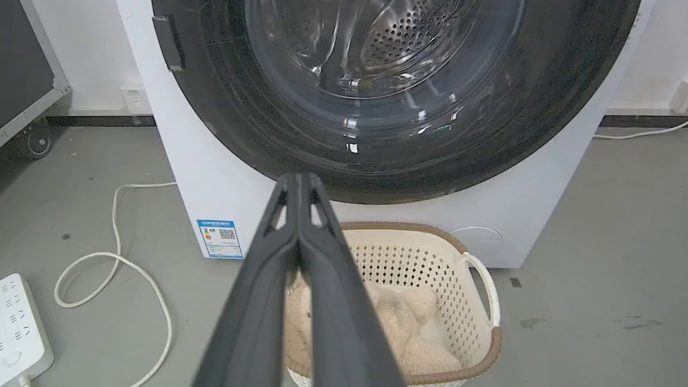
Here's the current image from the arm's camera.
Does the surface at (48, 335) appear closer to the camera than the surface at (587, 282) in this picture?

Yes

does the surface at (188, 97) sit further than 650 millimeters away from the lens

No

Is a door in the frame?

Yes

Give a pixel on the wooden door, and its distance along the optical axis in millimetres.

Not in the image

